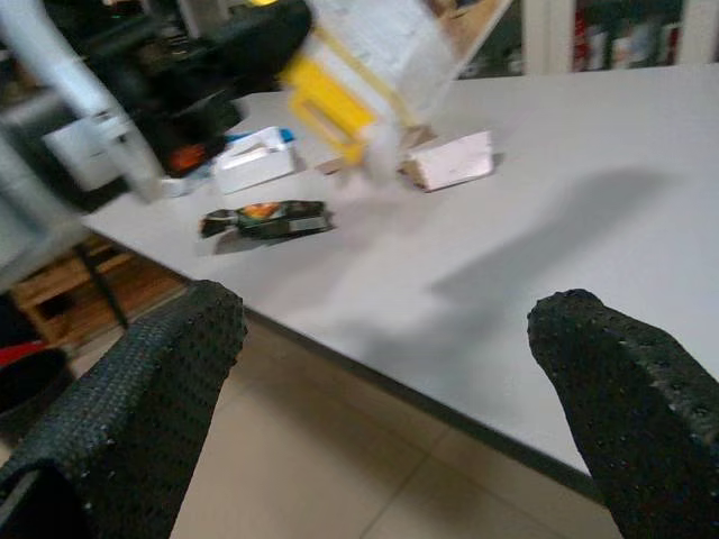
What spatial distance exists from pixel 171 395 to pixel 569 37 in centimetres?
127.9

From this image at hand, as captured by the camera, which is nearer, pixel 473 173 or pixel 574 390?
pixel 574 390

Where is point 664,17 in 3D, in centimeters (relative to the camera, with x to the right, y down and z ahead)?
(65.5, -52.9, 97.3)

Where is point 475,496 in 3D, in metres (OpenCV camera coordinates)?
(0.219, 0.437, 0.849)

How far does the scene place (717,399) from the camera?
2.37 inches

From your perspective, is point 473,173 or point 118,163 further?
point 473,173

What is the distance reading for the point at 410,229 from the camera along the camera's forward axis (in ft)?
1.241

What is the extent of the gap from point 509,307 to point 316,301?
0.130m

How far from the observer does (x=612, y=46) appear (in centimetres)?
106.1

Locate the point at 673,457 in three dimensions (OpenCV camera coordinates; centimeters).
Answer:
(4.2, 2.6, 6.1)

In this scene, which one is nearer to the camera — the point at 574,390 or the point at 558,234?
the point at 574,390

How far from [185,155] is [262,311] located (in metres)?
0.156

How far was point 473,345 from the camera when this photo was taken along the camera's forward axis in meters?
0.245

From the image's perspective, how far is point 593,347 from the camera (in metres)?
0.079

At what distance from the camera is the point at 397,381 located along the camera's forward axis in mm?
246

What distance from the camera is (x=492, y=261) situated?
0.311 m

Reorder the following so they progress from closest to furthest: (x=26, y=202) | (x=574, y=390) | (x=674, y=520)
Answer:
(x=674, y=520) → (x=574, y=390) → (x=26, y=202)

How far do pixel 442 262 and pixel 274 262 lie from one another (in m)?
0.145

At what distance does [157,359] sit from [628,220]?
0.336 m

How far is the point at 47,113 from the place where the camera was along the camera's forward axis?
0.164m

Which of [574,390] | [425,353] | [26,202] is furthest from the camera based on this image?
[425,353]

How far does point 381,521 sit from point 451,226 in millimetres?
708

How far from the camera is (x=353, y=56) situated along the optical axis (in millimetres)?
240
